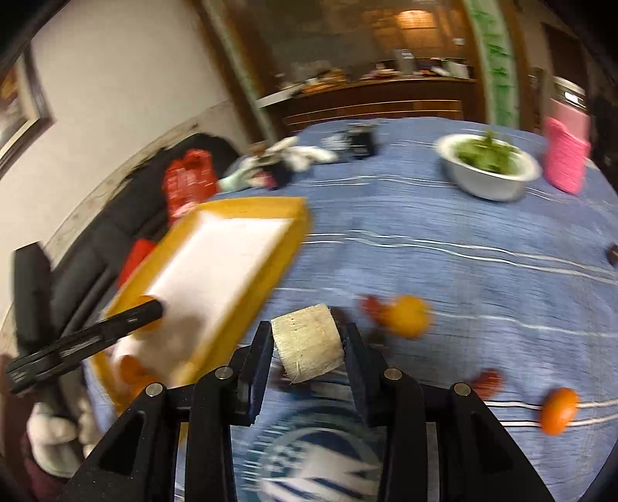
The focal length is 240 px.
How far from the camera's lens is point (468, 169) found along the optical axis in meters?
0.217

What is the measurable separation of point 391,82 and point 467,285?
1.095m

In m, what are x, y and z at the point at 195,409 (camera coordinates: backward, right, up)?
(-0.057, -0.034, -0.044)

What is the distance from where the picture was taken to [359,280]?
0.218m

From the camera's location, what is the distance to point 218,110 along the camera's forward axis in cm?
144.5

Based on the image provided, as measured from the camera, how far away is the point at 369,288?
0.210 meters

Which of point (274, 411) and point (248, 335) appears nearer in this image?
point (274, 411)

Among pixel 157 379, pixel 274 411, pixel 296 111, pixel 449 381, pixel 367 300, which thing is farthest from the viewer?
pixel 296 111

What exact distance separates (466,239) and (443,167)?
0.168m

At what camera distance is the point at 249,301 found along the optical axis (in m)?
0.217

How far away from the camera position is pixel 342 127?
1.897ft

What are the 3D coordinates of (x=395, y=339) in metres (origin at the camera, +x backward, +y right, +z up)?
(-0.172, 0.071, -0.058)

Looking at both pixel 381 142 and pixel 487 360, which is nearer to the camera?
pixel 487 360

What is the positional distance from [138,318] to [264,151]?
0.336m

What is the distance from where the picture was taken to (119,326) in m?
0.139

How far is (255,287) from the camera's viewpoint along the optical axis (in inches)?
8.79

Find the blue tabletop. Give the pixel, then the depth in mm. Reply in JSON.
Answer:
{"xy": [444, 255], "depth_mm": 206}

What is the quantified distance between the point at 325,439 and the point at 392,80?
123.6cm
